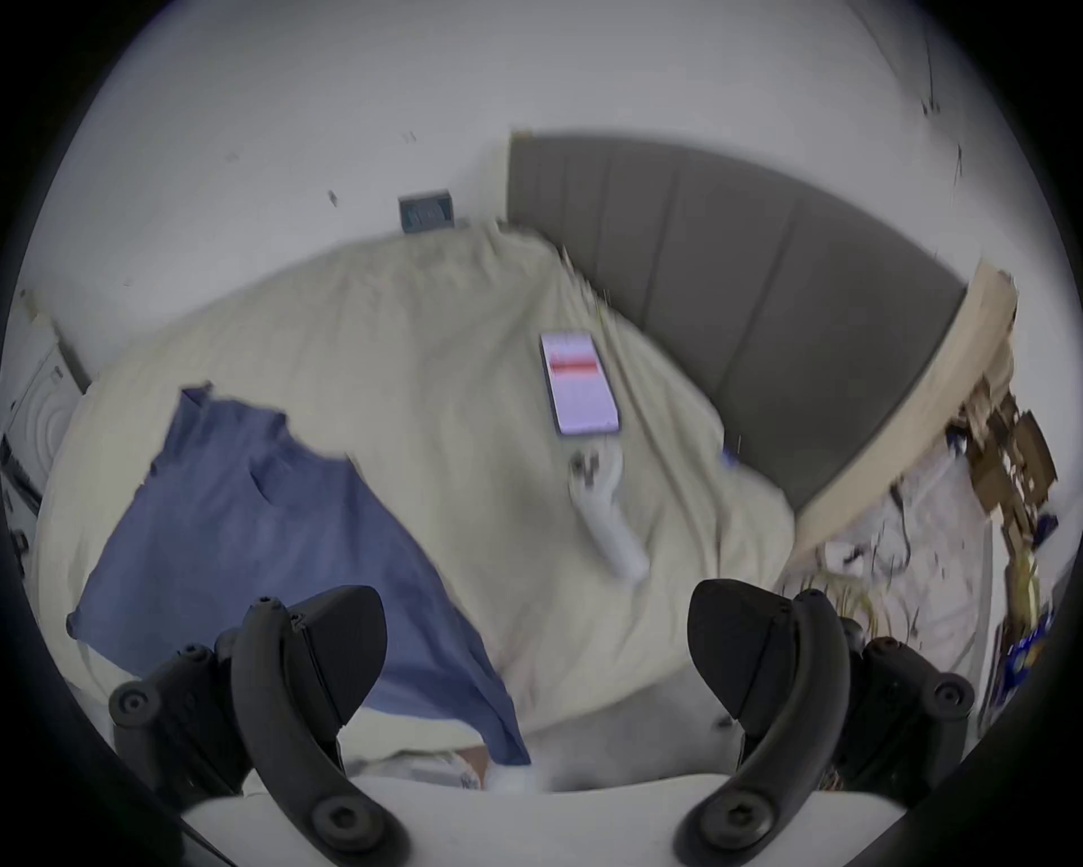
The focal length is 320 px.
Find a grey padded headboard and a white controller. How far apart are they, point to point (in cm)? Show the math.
Grey padded headboard: at (806, 317), depth ≈ 21.0 cm
White controller: at (599, 465), depth ≈ 29.6 cm
Offset across the image ≈ 22.6 cm
Depth offset = 29.6 − 21.0 = 8.6 cm
Total distance = √(offset across the image² + depth offset²) = √(22.6² + 8.6²) = 24.2 cm
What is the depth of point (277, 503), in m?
0.27
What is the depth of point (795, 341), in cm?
22.9
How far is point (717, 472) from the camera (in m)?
0.31
